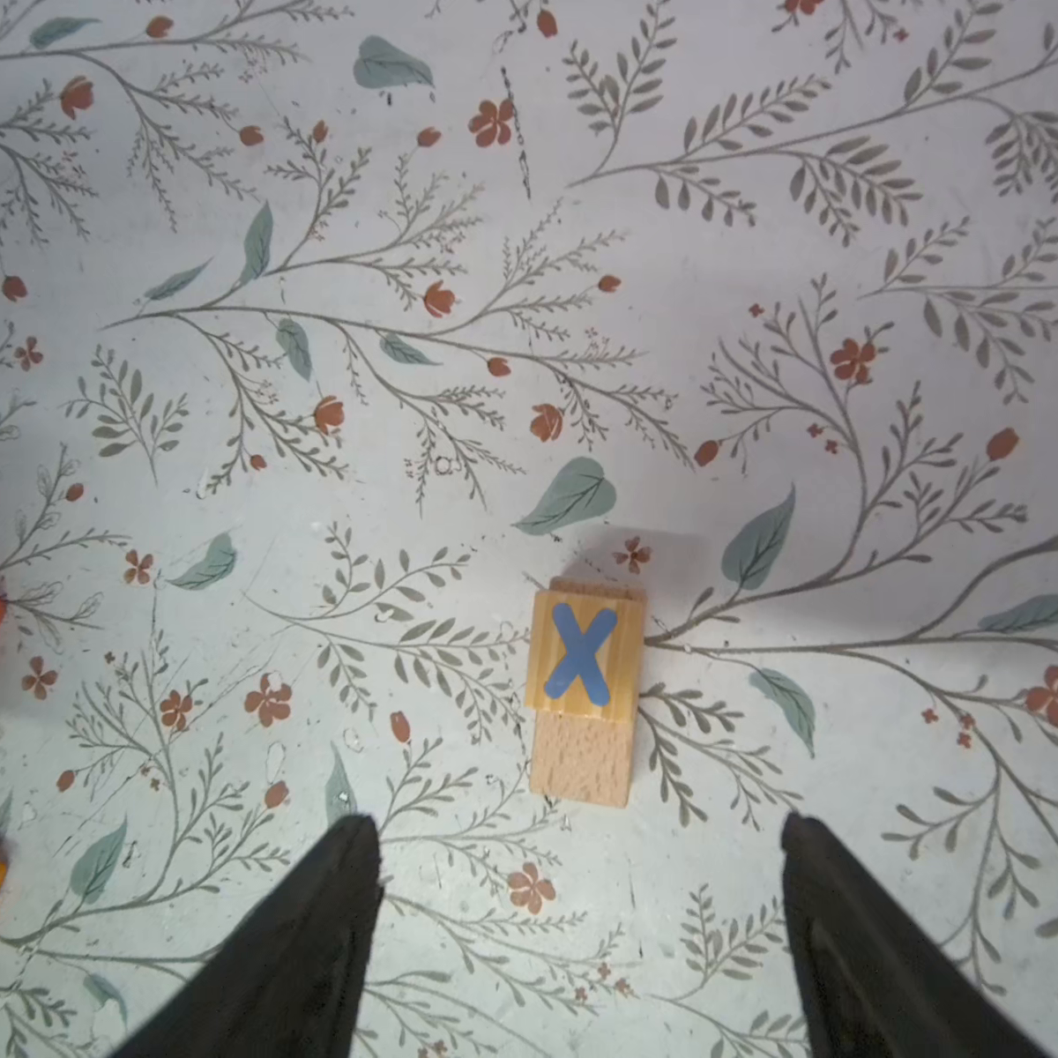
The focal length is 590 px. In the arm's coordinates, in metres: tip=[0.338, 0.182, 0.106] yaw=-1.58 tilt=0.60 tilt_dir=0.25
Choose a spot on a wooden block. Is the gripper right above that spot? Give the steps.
Wooden block: at (583, 751)
Where the gripper would land: (621, 735)
Gap right in the picture ~ -0.012 m
Gap up in the picture ~ -0.004 m
Picture right, in the arm's axes = (cos(yaw), sin(yaw)) = (cos(-1.58), sin(-1.58)) = (-0.009, -1.000)
Picture up, in the arm's axes = (-sin(yaw), cos(yaw)) = (1.000, -0.009)
Move = gap right * picture right + gap up * picture up = -0.012 * (-0.009, -1.000) + (-0.004) * (1.000, -0.009) = (-0.004, 0.012) m
Target = tip + move = (0.338, 0.182) + (-0.004, 0.012) = (0.334, 0.194) m
Length of the move = sqrt((-0.004)**2 + 0.012**2) = 0.013 m
Lined up (within 0.02 m)? 0.013 < 0.02, so yes
